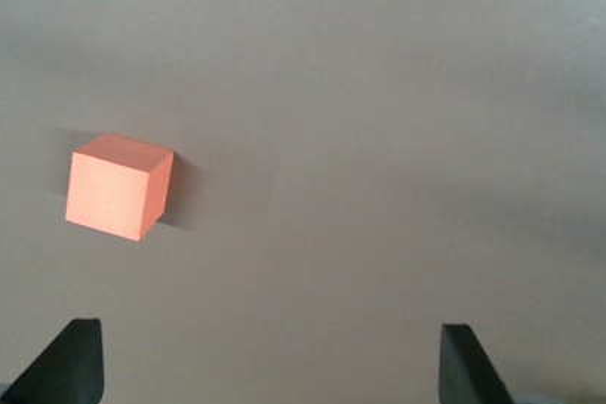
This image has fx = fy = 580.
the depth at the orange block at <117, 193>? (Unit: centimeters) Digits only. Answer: 44.5
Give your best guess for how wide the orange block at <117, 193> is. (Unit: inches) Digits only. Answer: 3.1
